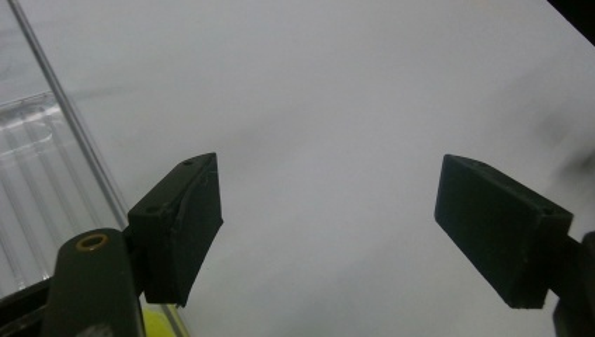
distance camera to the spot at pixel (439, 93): 295 millimetres.
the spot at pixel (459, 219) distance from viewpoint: 92 millimetres.
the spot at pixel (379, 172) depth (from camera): 241 millimetres.
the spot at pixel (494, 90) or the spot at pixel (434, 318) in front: The spot at pixel (434, 318).
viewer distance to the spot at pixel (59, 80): 202 millimetres.
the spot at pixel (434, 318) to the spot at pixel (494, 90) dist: 245 millimetres.
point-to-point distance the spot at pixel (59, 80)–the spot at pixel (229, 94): 112 millimetres.
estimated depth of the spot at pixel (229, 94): 232 millimetres.
